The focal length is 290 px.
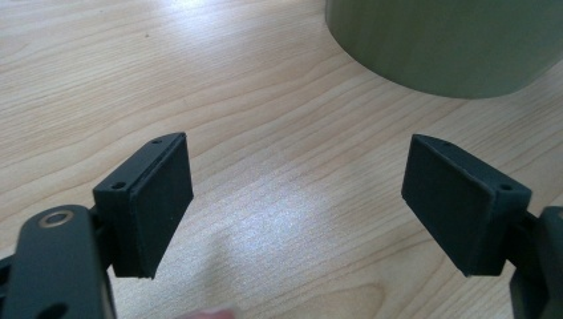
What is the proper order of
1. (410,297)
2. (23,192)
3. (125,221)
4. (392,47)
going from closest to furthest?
(125,221) → (410,297) → (23,192) → (392,47)

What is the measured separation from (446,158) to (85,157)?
166mm

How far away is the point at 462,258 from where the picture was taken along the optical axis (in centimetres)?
8.0

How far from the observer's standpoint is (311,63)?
0.629 feet

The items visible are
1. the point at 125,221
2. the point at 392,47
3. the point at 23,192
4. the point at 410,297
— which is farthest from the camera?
the point at 392,47

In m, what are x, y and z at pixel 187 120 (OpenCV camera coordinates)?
(-0.054, -0.022, 0.165)

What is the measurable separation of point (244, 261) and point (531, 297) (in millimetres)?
96

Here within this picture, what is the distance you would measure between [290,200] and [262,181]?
0.056 feet

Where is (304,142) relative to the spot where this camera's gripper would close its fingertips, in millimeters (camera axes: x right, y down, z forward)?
(8, -5, 51)

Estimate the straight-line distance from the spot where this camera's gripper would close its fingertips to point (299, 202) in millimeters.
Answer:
42

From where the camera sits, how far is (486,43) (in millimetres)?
144

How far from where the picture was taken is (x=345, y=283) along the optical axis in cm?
12.2

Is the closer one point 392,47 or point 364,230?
point 364,230

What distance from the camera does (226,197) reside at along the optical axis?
5.56 inches

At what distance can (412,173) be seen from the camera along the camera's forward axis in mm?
102

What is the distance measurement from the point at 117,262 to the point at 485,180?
0.320 feet

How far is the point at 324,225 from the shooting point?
135mm

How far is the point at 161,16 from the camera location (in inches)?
8.44

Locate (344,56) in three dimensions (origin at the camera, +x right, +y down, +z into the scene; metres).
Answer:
(0.043, -0.070, 0.196)

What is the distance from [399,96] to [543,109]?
88mm

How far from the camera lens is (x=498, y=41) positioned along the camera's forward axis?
0.143 m

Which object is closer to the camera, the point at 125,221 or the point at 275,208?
the point at 125,221

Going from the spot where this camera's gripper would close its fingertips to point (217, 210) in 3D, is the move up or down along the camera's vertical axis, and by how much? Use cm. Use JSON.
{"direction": "down", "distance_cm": 2.9}

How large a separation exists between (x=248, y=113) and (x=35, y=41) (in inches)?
6.39

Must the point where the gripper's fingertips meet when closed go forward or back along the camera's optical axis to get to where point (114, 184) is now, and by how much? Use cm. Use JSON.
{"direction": "back", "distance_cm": 3.7}

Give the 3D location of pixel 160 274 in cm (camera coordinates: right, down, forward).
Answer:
(-5.2, 4.9, 12.3)
